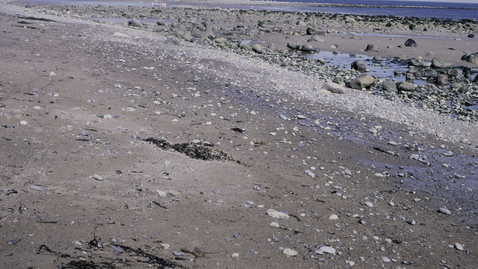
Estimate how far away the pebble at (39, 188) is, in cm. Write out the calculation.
Edges: (30, 186), (47, 189)
Actual size ≈ 23.3 cm
Size in the image = √((47 − 30)² + (189 − 186)²) = 17 px
Focal length ≈ 330 px
Depth = focal length × actual size / size in the image = 330 × 23.3 / 17 = 452.3 cm
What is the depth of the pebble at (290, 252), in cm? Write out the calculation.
Edges: (282, 250), (297, 254)
Actual size ≈ 18.7 cm
Size in the image = √((297 − 282)² + (254 − 250)²) = 16 px
Depth = focal length × actual size / size in the image = 330 × 18.7 / 16 = 385.7 cm
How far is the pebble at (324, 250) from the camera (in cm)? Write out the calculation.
Edges: (314, 251), (335, 250)
Actual size ≈ 25.7 cm
Size in the image = √((335 − 314)² + (251 − 250)²) = 21 px
Depth = focal length × actual size / size in the image = 330 × 25.7 / 21 = 403.9 cm
